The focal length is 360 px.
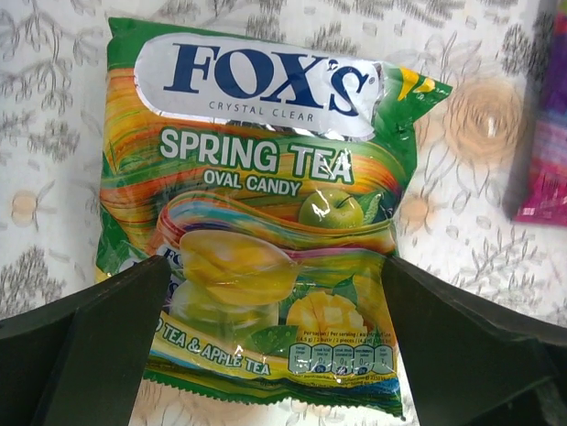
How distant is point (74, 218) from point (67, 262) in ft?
0.067

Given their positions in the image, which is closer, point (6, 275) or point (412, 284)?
point (412, 284)

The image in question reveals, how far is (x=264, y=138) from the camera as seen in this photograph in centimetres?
13.1

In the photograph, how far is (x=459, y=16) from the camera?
16.6cm

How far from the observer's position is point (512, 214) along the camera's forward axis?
164 mm

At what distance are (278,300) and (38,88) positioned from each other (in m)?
0.144

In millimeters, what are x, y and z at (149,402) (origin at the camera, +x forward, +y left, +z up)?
(160, 61, -87)

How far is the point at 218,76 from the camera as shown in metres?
0.131

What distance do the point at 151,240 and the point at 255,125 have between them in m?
0.058

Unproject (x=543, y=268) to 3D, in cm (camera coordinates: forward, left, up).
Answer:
(16.5, -12.2, -2.6)

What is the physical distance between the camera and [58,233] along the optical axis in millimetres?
161

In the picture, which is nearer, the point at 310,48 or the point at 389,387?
the point at 389,387

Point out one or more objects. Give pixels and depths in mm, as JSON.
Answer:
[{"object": "green-yellow Spring Tea pouch", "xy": [263, 205], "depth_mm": 132}]

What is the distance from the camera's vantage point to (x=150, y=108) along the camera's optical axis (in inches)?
5.12

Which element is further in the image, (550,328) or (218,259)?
(218,259)

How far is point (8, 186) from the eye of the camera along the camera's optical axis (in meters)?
0.160

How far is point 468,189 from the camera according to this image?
16.5 centimetres

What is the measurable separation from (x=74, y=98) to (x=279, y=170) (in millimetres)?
105
